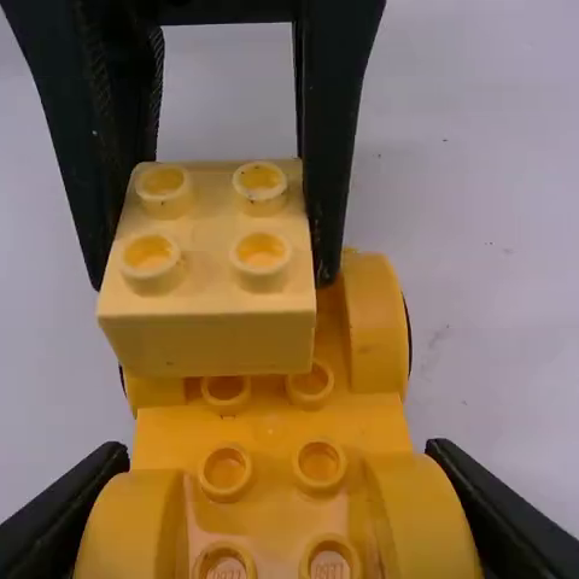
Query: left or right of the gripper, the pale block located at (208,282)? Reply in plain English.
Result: Should be left.
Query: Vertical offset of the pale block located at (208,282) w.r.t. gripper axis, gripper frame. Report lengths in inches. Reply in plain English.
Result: Offset is 1.7 in up.
